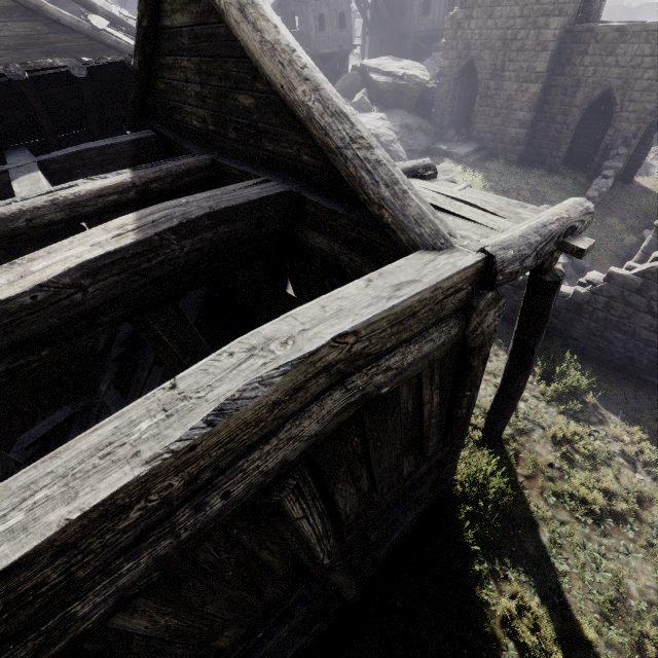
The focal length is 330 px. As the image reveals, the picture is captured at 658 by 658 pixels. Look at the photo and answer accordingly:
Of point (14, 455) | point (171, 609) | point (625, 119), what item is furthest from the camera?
point (625, 119)

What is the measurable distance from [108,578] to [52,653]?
355mm

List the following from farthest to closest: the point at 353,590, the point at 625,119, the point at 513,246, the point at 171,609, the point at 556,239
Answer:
the point at 625,119 → the point at 353,590 → the point at 556,239 → the point at 513,246 → the point at 171,609

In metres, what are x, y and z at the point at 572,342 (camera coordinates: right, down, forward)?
(7.52, 0.43, 10.17)

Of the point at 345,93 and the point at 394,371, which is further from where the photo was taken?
the point at 345,93

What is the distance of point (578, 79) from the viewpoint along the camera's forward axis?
16547 millimetres

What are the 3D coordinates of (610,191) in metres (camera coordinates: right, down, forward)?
(15.12, -7.38, 17.69)

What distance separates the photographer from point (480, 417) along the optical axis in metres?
8.09

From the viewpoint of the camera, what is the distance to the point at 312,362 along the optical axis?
1.87 m

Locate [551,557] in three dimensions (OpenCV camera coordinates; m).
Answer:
(4.11, 4.22, 6.07)

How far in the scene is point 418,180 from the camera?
15.3ft

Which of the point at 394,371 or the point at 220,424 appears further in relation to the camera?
the point at 394,371

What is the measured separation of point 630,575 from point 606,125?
76.3 feet

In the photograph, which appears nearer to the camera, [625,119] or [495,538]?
[495,538]

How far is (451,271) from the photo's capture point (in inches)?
93.5

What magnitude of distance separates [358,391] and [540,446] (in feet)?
25.2

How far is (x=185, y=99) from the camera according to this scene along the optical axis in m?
5.23

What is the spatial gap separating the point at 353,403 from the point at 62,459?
156cm

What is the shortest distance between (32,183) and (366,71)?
25211 mm

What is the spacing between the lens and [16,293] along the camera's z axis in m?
2.62

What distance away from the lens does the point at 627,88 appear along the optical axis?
15.5 metres

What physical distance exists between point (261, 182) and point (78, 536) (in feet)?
12.1

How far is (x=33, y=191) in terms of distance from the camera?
14.5 ft
